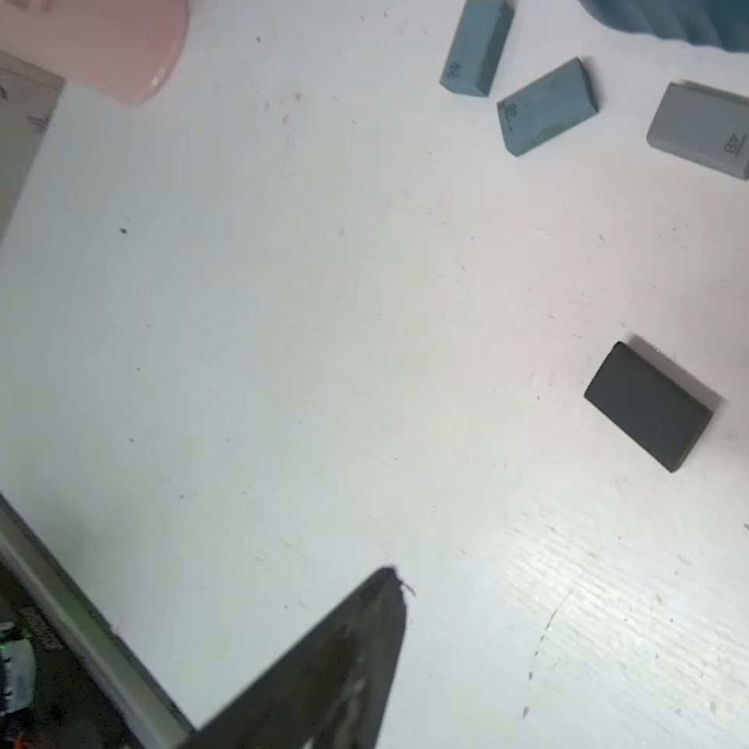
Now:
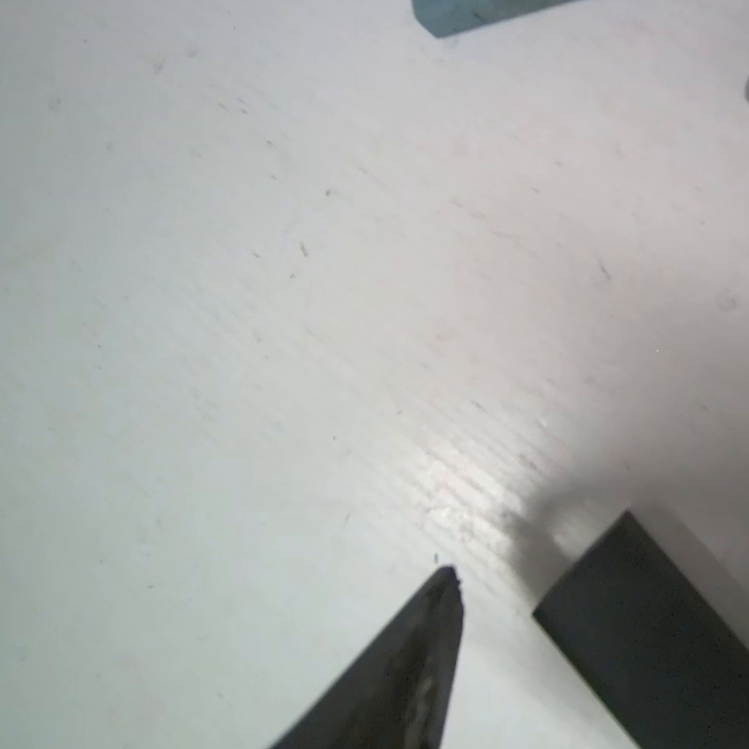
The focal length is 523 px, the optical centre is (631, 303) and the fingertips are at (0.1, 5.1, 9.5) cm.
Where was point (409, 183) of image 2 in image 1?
[510, 223]
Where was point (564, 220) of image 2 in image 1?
[582, 219]
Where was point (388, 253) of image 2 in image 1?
[503, 257]
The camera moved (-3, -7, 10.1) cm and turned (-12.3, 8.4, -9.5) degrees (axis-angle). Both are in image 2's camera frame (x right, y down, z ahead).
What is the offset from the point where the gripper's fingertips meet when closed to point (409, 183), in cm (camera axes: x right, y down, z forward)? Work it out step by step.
Match in image 1: (510, 223)
Lens distortion: small
Without the rotation = (510, 223) rotated by (12.3, -8.4, 9.5) degrees = (442, 67)
Disparity in y = 67 - 183 = -116 px
Pixels from centre = 67 - 303 = -236 px
Depth = (focal length * move down - pixels from centre * move ahead) / disparity = (523 * (-7) - (-236) * 10.1) / (-116) = (-3661 - (-2383.6)) / (-116) = -1277.4 / (-116) = 11.0 cm
Right of the camera = (x - centre x) * depth / focal length = (409 - 631) * 11.0 / 523 = -4.7 cm
Down from the camera = (y - centre y) * depth / focal length = (183 - 303) * 11.0 / 523 = -2.5 cm
From the fingertips = (right, down, depth) - fingertips = (-4.7, -2.5, 11.0) - (0.1, 5.1, 9.5) = (-4.8, -7.6, 1.5) cm
Between the fingers? no
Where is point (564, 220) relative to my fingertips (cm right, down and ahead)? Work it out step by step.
Match in image 1: (582, 219)
Lens distortion: small
Without the rotation = (582, 219) rotated by (12.3, -8.4, 9.5) degrees = (523, 80)
Disparity in y = 80 - 220 = -140 px
Pixels from centre = 80 - 303 = -223 px
Depth = (focal length * move down - pixels from centre * move ahead) / disparity = (523 * (-7) - (-223) * 10.1) / (-140) = (-3661 - (-2252.3)) / (-140) = -1408.7 / (-140) = 10.1 cm
Right of the camera = (x - centre x) * depth / focal length = (564 - 631) * 10.1 / 523 = -1.3 cm
Down from the camera = (y - centre y) * depth / focal length = (220 - 303) * 10.1 / 523 = -1.6 cm
From the fingertips = (right, down, depth) - fingertips = (-1.3, -1.6, 10.1) - (0.1, 5.1, 9.5) = (-1.4, -6.7, 0.6) cm
Between the fingers? no
